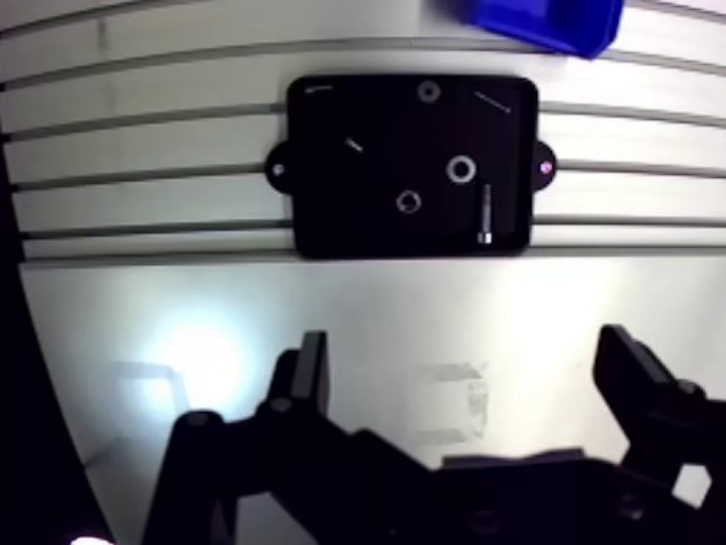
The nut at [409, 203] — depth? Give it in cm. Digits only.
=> 45.7
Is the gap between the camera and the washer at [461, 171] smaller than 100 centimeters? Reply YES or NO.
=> YES
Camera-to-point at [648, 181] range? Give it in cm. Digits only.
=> 45.6
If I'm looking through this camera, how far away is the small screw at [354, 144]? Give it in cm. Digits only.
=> 43.8
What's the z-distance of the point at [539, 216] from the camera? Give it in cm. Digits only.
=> 47.6
